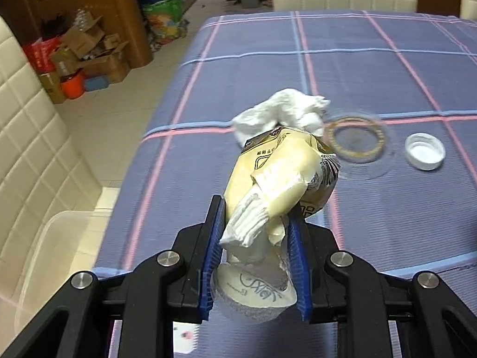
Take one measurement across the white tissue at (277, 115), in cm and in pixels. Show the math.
Actual span ~ 9.7 cm
Edge pixels: (231, 122), (325, 109)
Span in pixels = sqrt((325 - 231)**2 + (122 - 109)**2) = 95 px
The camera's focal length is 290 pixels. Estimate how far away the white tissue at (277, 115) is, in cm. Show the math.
Distance from the camera = focal length * actual span / span in pixels = 290 * 9.7 / 95 = 29.6 cm
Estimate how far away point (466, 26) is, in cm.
48.1
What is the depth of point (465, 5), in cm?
63.6
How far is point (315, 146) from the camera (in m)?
0.110
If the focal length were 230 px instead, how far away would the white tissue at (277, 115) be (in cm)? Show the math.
Distance from the camera = focal length * actual span / span in pixels = 230 * 9.7 / 95 = 23.5 cm
